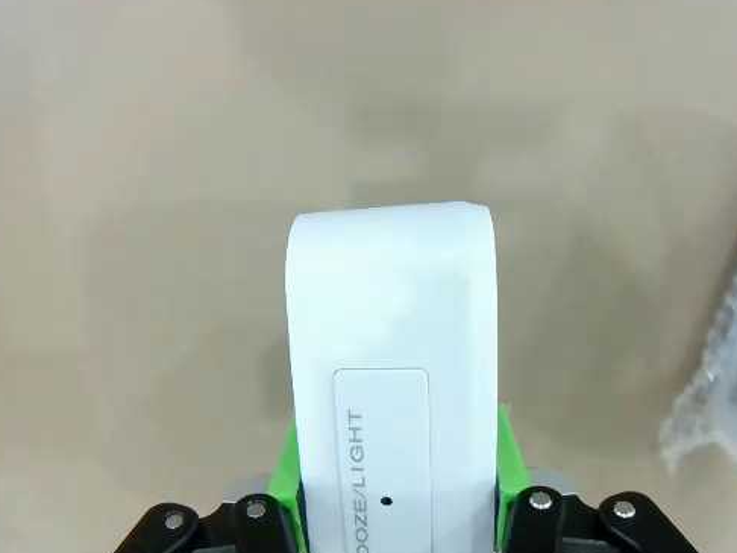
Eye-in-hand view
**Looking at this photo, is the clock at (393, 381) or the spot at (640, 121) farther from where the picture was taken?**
the spot at (640, 121)

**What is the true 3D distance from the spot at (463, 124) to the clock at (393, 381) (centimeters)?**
approx. 13.8 cm

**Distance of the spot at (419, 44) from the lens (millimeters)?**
approx. 212 mm

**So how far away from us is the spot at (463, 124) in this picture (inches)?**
approx. 8.5 in

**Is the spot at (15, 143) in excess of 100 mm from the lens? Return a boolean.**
true

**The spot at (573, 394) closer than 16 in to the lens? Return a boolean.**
true

